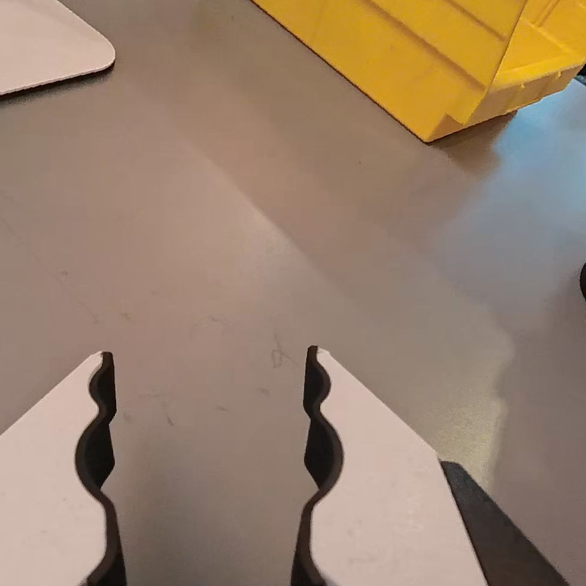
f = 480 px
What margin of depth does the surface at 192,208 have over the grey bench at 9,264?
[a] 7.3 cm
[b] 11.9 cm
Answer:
[a]
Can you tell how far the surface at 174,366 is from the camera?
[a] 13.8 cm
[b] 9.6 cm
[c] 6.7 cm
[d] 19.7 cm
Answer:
[d]
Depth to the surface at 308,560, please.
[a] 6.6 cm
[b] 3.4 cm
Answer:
[a]
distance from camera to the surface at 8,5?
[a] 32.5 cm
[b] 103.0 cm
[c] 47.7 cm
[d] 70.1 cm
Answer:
[a]
